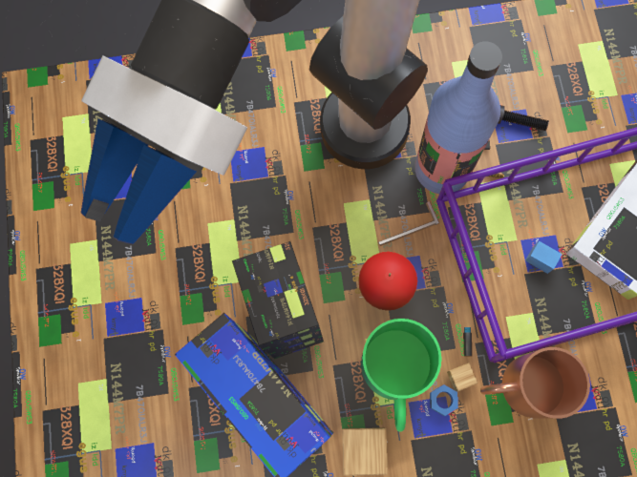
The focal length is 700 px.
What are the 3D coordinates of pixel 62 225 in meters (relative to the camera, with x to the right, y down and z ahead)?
(-0.338, -0.017, 0.937)

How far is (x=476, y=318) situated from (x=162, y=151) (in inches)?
19.16

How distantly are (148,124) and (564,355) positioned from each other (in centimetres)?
53.3

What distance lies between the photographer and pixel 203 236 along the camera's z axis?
92.6 centimetres

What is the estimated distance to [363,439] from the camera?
2.643 ft

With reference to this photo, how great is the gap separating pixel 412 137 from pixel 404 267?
20.4 cm

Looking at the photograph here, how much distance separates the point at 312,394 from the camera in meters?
0.87

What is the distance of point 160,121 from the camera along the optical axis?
530 mm

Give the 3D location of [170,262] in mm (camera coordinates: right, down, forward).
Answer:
(-192, 32, 919)

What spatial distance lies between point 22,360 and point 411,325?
49.0cm

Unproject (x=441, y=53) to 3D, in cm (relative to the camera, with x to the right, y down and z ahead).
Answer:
(17.3, -26.0, 97.9)

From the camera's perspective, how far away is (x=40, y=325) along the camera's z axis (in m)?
0.91

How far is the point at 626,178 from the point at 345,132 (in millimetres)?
368

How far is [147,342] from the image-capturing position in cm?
89.4

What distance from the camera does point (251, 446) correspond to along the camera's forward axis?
65.3cm

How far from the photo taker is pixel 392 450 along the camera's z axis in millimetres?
850

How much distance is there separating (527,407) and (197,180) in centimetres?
50.8

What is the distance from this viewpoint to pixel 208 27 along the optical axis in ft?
1.74
